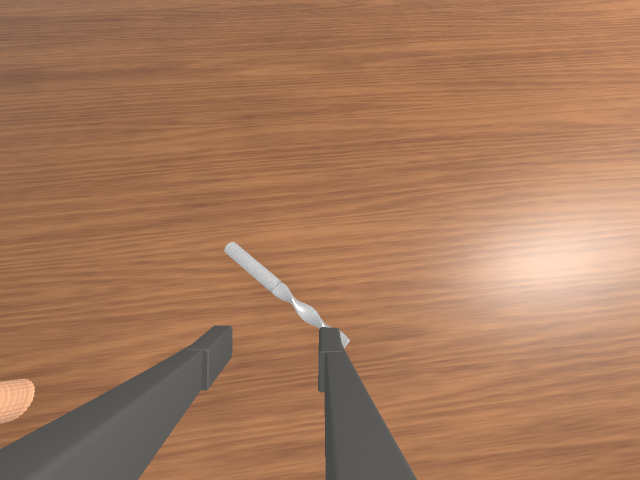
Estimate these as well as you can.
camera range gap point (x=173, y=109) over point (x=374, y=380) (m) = 0.081
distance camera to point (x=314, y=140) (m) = 0.189
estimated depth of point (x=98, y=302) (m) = 0.135
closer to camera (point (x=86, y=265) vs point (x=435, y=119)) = point (x=86, y=265)
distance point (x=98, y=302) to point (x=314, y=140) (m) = 0.181
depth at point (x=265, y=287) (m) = 0.140
